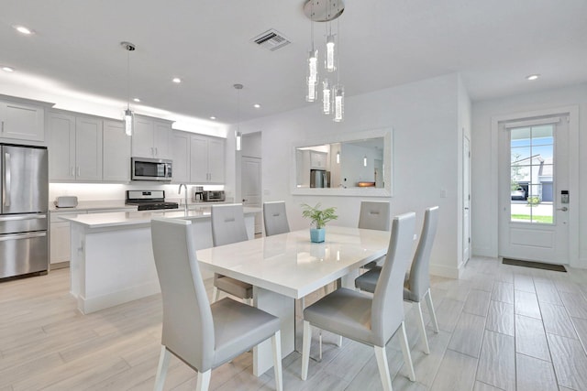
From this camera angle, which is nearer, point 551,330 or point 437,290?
point 551,330

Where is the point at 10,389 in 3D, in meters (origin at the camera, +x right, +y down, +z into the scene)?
(-1.67, 1.15, 1.62)

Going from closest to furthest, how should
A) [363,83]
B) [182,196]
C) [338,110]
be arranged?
1. [338,110]
2. [363,83]
3. [182,196]

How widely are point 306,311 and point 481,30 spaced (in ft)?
9.55

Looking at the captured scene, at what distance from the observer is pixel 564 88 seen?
3.97 m

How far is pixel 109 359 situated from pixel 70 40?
2904 mm

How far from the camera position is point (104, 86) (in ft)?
12.9

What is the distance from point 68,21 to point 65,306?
8.77 feet

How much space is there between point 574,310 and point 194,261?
3513 millimetres

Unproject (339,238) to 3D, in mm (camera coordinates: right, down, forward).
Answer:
(413, 384, 2455)

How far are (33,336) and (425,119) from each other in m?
4.66

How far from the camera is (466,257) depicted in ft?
13.8

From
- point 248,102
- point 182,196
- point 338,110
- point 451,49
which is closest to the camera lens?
point 338,110

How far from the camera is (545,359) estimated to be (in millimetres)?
1899

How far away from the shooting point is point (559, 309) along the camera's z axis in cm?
267

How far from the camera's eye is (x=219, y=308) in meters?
1.62

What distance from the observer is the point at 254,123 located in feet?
19.4

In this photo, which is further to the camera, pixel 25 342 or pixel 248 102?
pixel 248 102

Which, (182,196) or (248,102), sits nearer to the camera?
(248,102)

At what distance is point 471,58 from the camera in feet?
10.1

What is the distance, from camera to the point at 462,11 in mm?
2271

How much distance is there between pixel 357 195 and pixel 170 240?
11.6 feet

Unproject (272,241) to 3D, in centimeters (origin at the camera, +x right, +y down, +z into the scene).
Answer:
(-18, 40, 238)
